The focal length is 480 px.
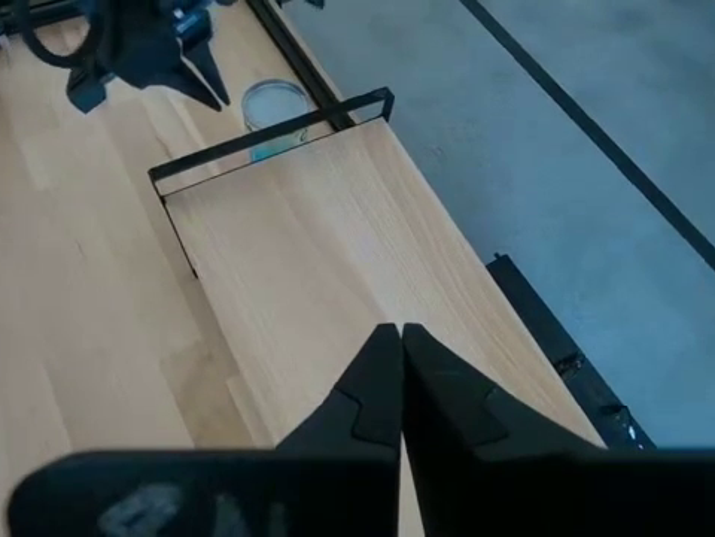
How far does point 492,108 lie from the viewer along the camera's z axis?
176.8cm

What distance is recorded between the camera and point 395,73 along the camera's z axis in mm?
1794

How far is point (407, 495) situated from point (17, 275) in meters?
0.435

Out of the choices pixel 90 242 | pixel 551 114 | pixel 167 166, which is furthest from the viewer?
pixel 551 114

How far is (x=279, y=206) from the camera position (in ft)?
1.220

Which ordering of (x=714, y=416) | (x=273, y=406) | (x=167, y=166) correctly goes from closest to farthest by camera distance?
(x=273, y=406) < (x=167, y=166) < (x=714, y=416)

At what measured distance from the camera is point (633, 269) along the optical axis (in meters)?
1.551

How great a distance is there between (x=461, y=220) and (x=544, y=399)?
1260mm

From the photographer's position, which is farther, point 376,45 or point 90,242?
point 376,45

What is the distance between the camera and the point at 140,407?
0.437m

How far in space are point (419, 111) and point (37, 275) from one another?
58.19 inches

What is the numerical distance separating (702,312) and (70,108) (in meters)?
1.739

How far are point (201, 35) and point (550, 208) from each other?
1.445 metres

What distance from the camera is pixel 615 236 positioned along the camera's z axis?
1.594 meters

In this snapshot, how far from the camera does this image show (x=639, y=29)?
2.038m

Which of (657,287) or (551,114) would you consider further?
(551,114)

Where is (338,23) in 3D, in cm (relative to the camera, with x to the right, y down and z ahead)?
(-7.4, -96.6, 188.4)

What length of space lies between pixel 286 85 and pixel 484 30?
68.48 inches

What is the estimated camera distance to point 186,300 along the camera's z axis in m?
0.484

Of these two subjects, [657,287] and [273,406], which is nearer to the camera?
[273,406]

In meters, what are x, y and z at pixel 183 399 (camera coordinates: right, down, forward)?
(-0.162, 0.122, 0.445)

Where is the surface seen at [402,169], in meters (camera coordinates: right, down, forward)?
(0.037, -0.082, 0.398)

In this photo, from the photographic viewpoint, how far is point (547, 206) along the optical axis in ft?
5.285
